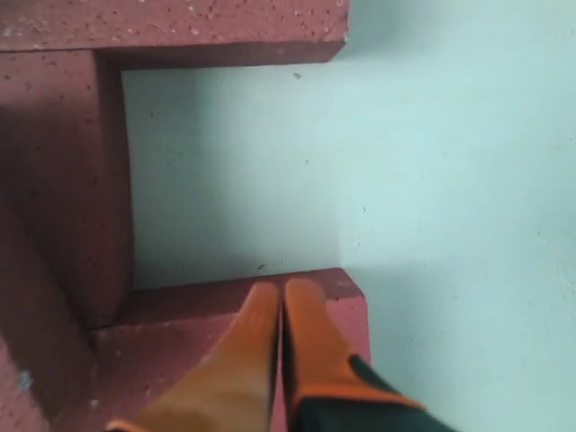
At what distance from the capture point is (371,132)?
0.841ft

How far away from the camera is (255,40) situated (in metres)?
0.196

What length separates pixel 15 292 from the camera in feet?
0.500

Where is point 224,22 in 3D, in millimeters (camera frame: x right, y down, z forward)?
(-27, -76, 194)

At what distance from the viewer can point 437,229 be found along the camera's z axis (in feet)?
0.867

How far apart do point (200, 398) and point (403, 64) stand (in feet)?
0.760

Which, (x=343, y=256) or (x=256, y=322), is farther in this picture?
(x=343, y=256)

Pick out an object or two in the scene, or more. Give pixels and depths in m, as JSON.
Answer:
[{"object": "brick", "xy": [172, 350], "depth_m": 0.201}]

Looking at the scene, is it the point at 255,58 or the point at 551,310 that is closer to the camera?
the point at 255,58

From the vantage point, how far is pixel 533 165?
0.268 meters

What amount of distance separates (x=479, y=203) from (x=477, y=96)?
2.48 inches

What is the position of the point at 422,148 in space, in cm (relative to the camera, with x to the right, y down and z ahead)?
(7.9, -2.8, 26.0)

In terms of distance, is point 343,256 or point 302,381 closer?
point 302,381

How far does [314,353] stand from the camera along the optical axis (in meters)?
0.081

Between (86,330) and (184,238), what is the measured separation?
0.070 m

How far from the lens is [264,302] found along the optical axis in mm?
101

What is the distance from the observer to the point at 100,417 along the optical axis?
19.8 cm

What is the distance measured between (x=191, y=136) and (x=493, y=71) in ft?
0.586
